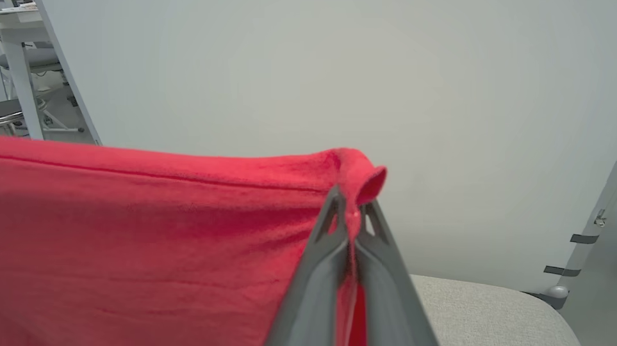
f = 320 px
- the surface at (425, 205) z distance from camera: 65 cm
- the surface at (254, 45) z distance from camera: 60 cm
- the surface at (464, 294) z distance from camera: 49 cm
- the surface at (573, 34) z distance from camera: 41 cm
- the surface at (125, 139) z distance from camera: 88 cm
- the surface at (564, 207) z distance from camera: 54 cm
